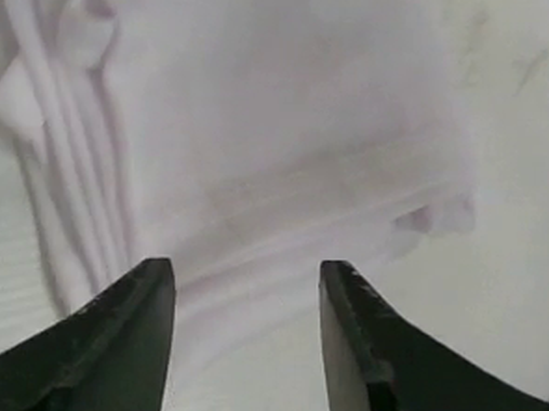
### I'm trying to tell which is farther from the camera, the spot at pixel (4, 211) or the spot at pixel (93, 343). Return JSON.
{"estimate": "spot at pixel (4, 211)"}

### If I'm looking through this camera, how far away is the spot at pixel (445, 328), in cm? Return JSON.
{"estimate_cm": 32.5}

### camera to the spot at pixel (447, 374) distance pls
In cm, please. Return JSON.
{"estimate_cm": 8.5}

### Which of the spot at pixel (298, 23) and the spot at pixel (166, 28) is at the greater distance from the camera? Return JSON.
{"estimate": "spot at pixel (298, 23)"}

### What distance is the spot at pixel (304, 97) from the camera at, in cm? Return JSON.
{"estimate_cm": 27.3}

